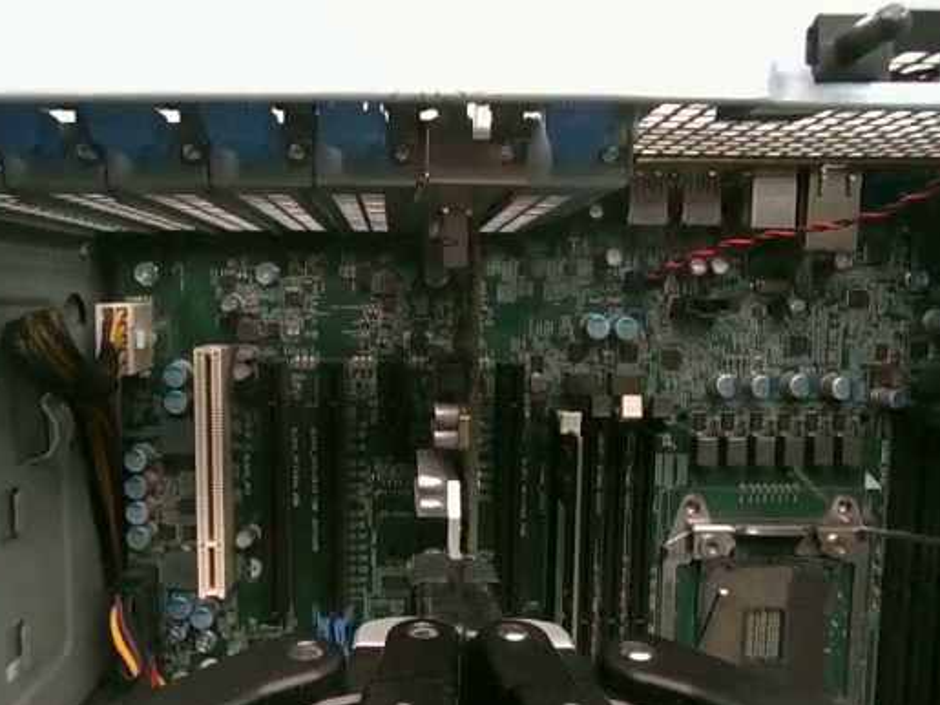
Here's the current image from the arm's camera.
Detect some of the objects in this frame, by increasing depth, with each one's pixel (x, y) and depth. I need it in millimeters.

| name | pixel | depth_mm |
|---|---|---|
| blue plastic clip | [250, 132] | 128 |
| blue plastic clip | [139, 134] | 128 |
| blue plastic clip | [358, 130] | 128 |
| blue plastic clip | [577, 134] | 130 |
| black cable bundle | [39, 344] | 182 |
| beige expansion slot | [212, 364] | 238 |

